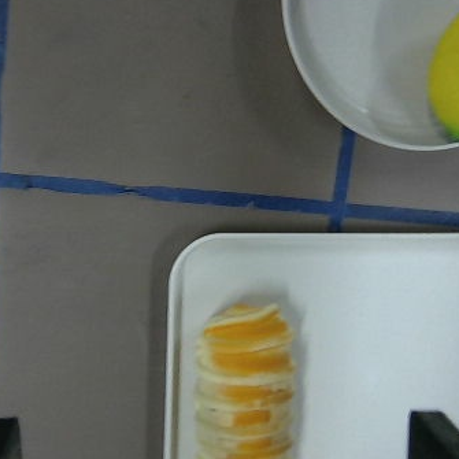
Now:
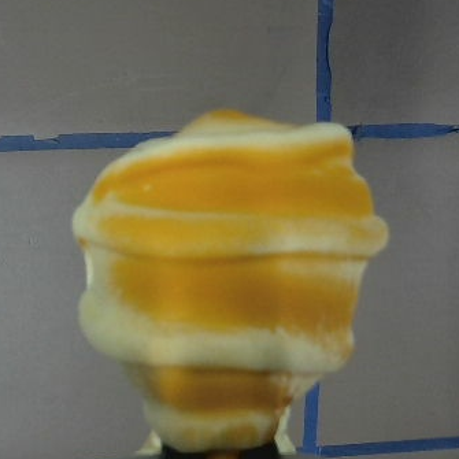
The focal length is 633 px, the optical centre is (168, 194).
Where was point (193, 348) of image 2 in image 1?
out of view
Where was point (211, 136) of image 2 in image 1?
moved
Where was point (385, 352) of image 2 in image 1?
[50, 414]
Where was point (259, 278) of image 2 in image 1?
out of view
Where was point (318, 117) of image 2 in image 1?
out of view
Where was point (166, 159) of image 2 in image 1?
moved
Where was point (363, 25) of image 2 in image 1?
[36, 75]
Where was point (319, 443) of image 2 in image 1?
out of view
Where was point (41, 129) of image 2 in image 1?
out of view
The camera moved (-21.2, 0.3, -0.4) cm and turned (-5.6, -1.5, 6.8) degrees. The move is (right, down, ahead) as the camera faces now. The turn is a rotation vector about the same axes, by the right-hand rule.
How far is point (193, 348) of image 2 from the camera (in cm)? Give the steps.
Match in image 1: out of view, so can't triangulate
Depth by eye ≈ 12.5 cm
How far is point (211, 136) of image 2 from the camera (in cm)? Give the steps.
Match in image 1: it moved, so can't triangulate
Depth by eye ≈ 13.6 cm
